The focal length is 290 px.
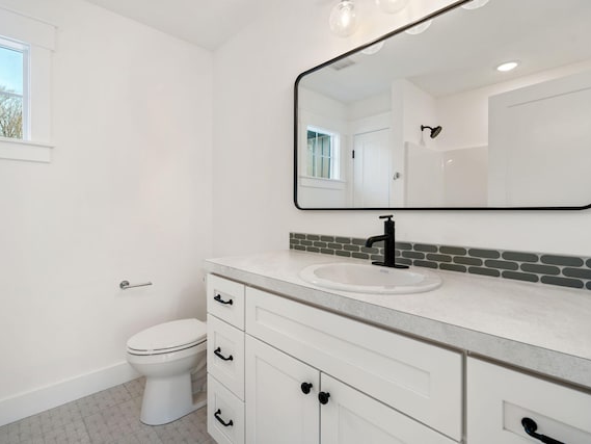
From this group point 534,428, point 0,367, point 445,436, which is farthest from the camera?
point 0,367

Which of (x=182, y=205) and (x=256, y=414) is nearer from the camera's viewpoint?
(x=256, y=414)

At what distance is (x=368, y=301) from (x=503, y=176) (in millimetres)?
666

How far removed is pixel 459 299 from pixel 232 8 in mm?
2033

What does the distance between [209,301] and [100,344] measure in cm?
105

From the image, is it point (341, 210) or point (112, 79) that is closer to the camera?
point (341, 210)

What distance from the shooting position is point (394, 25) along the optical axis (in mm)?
1264

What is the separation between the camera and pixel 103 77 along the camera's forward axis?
178 cm

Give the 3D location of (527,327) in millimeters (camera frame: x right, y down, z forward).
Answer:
(443, 201, 590)

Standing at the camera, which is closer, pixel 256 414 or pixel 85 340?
pixel 256 414

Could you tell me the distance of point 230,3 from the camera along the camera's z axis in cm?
178

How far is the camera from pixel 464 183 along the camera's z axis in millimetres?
1087

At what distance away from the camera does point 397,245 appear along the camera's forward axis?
4.14 ft

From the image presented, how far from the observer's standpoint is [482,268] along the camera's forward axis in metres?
1.05

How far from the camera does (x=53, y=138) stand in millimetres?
1612

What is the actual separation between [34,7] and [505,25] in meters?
2.25

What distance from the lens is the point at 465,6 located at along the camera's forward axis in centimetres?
107

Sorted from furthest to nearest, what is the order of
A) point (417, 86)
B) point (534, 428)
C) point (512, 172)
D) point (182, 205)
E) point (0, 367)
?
point (182, 205) → point (0, 367) → point (417, 86) → point (512, 172) → point (534, 428)

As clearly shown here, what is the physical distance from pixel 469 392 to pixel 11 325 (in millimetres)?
2084

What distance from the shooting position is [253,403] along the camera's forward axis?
42.5 inches

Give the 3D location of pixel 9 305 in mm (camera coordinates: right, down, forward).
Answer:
(-1531, 444, 1495)

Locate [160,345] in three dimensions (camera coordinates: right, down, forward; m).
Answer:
(-0.70, 0.64, 1.49)

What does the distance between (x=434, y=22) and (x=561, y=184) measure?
73cm
